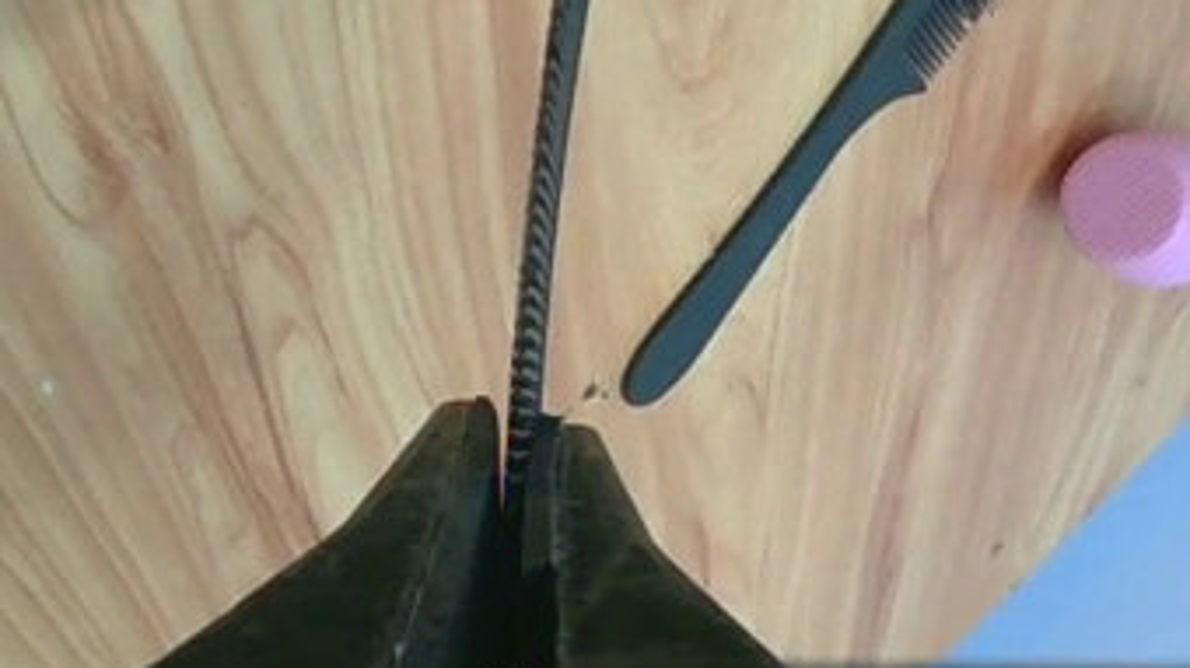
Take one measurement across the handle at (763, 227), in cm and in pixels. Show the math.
Physical size ~ 9.1 cm
Edge pixels: (624, 397), (895, 68)
Size in the image = sqrt((895 - 624)**2 + (397 - 68)**2) = 426 px
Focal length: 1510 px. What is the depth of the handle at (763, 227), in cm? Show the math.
Distance = focal length * physical size / size in the image = 1510 * 9.1 / 426 = 32.3 cm
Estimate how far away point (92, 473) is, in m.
0.223
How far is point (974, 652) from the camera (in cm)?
69.2
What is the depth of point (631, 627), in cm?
8.9
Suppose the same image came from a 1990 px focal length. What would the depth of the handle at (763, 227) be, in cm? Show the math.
Distance = focal length * physical size / size in the image = 1990 * 9.1 / 426 = 42.5 cm
